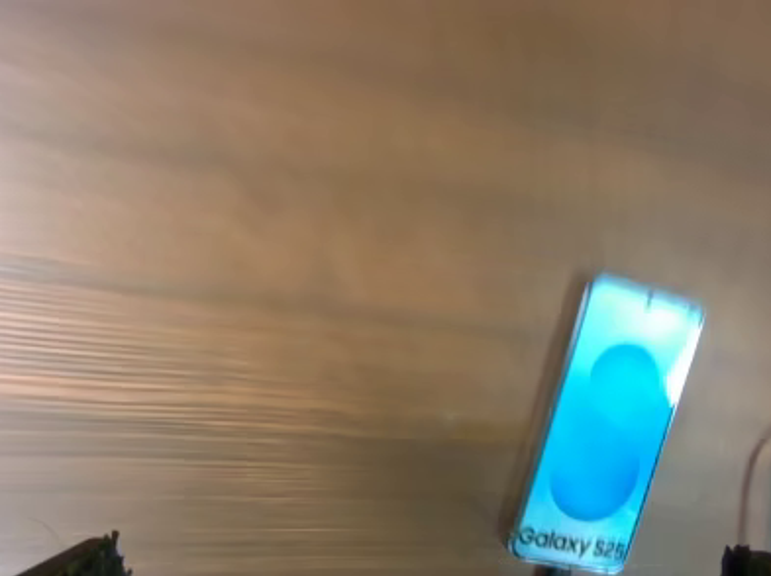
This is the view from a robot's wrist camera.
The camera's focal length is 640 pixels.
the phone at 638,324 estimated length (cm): 15.0
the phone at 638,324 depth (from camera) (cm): 32.1
